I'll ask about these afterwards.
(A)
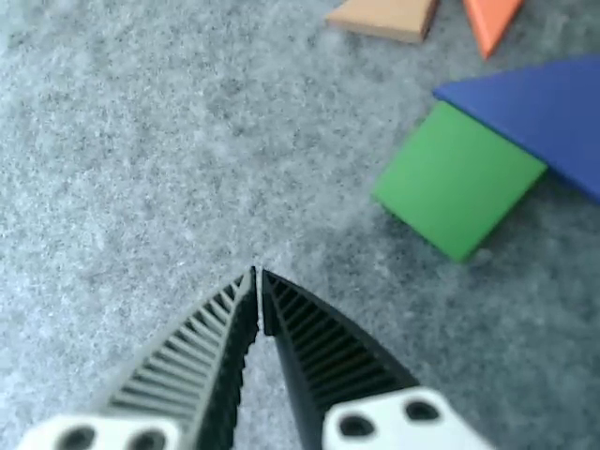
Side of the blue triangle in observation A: right.
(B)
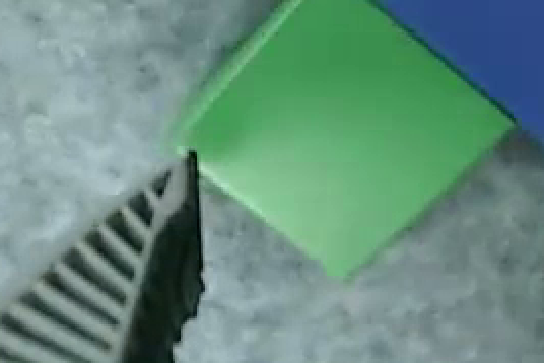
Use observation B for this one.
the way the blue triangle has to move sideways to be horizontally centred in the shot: left.
